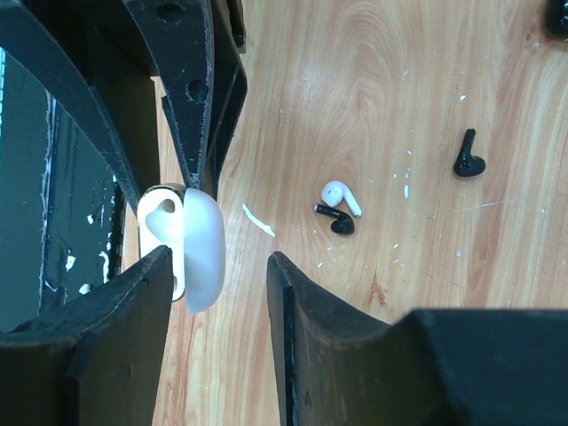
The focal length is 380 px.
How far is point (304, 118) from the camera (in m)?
0.275
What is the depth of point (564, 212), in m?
0.240
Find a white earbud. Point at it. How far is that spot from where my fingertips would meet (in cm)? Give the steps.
Where the fingertips would meet: pixel (218, 257), depth ~ 14.9 cm
White earbud: pixel (335, 193), depth ~ 26.3 cm
Ahead = object depth - fingertip depth = 26.3 - 14.9 = 11.4 cm
Right of the fingertips ~ 7.6 cm
Down from the fingertips ~ -3.0 cm
Distance = sqrt(ahead**2 + right**2 + down**2) = sqrt(11.4**2 + 7.6**2 + (-3.0)**2) = 14.0 cm
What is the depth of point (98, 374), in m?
0.069
